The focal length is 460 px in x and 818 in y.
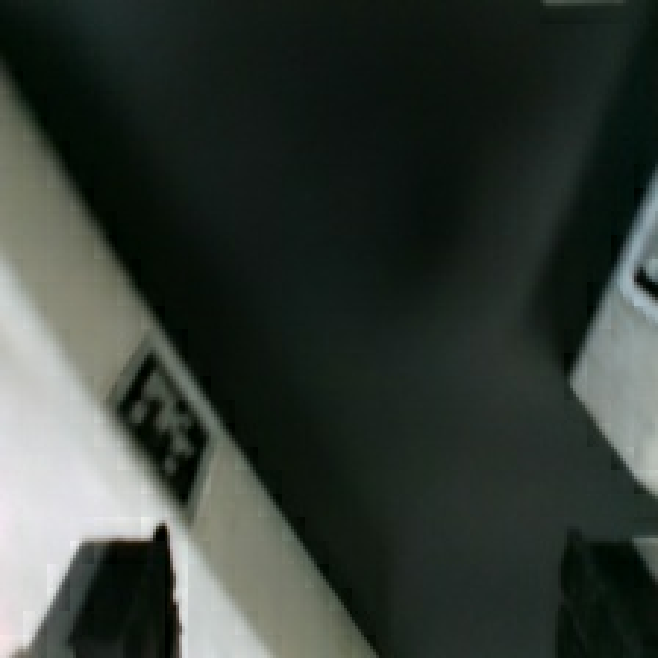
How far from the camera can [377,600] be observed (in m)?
0.14

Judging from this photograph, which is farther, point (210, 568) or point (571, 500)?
point (571, 500)

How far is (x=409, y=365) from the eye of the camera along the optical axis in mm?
126

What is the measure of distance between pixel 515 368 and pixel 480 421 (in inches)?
0.49

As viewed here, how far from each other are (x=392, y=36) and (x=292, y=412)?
6.1 centimetres

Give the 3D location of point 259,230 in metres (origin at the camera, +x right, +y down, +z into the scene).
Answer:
(-0.019, -0.013, 0.118)

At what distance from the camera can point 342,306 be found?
12.2cm

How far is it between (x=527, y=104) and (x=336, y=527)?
8.2 cm

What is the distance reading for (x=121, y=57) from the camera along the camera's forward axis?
11.0 centimetres

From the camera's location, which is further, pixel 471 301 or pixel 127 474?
pixel 471 301

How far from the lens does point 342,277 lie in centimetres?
12.1

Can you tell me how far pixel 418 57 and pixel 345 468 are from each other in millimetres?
65

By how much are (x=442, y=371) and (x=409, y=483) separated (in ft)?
0.07

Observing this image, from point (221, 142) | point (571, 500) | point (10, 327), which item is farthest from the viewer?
point (571, 500)

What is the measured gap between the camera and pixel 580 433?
0.431ft

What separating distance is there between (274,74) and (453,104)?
0.144 ft

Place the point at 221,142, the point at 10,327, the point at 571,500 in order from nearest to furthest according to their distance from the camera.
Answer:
the point at 10,327 < the point at 221,142 < the point at 571,500

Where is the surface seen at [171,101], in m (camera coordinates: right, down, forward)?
(-0.039, -0.030, 0.112)

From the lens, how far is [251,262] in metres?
0.12

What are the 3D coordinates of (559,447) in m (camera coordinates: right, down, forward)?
(0.064, 0.020, 0.132)

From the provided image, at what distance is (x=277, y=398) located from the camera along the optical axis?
12.7cm

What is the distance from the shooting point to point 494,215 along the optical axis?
0.391 ft

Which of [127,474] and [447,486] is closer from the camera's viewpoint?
[127,474]
